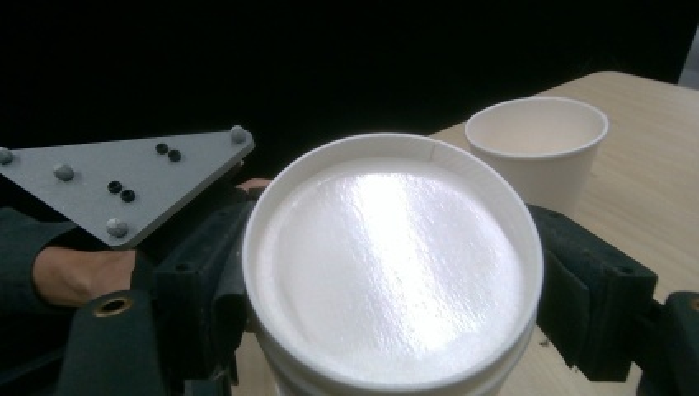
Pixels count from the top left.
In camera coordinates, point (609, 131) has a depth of 402 millimetres.
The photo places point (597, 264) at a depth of 67 millimetres.
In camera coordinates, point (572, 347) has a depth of 72 millimetres.
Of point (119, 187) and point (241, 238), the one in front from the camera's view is point (241, 238).
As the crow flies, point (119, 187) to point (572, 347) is 136 millimetres.
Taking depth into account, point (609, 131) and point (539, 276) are 429 millimetres apart.
